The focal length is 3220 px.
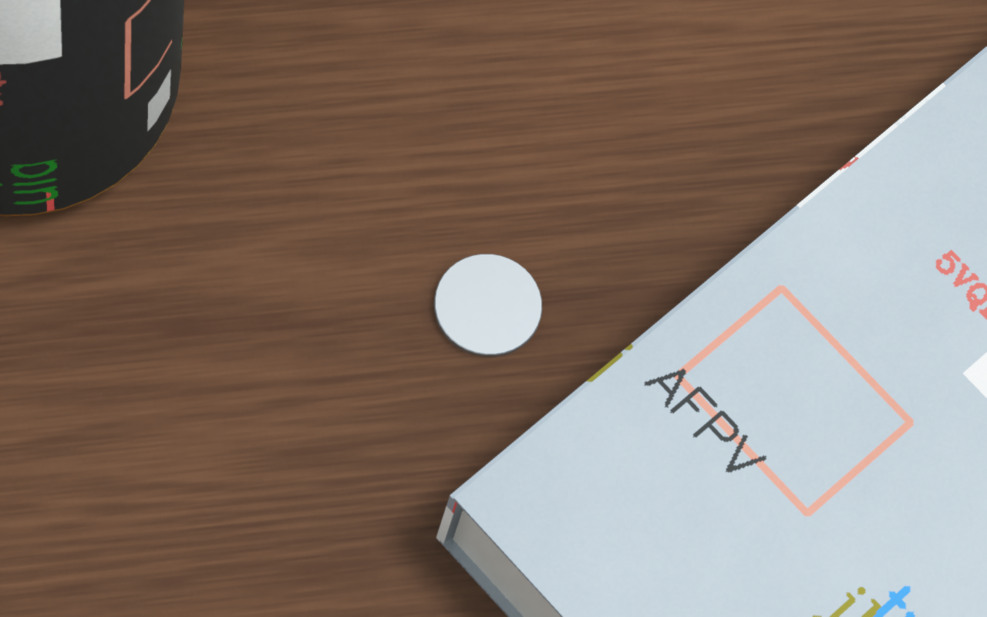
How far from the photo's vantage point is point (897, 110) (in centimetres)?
66.8

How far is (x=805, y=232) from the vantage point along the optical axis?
0.625 metres

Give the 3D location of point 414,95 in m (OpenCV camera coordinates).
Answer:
(-0.016, -0.043, 0.657)

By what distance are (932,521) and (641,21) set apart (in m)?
0.129

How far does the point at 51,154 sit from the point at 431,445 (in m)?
0.094

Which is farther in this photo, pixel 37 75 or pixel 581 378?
pixel 581 378

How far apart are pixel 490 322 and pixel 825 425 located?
7.2 centimetres

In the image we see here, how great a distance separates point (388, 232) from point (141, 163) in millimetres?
51

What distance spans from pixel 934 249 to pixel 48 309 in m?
0.173

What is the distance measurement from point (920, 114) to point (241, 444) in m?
0.149

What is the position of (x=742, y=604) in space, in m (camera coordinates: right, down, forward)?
(0.046, 0.055, 0.596)

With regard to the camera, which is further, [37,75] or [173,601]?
[173,601]

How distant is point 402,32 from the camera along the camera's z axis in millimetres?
662

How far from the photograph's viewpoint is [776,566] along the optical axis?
600mm

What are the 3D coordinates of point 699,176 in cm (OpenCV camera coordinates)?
(4.2, -2.7, 65.8)

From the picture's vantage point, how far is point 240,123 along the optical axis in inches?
25.61

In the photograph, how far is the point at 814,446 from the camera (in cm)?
60.9

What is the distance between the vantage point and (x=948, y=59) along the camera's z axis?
2.210ft

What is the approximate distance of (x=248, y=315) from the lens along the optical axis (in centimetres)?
63.6

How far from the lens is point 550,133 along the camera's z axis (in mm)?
657
